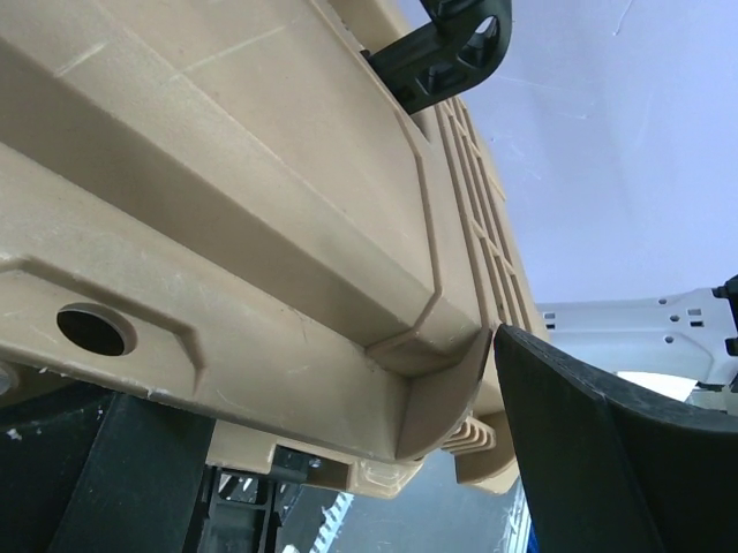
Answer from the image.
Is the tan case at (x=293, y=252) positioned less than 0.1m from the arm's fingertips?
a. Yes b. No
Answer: a.
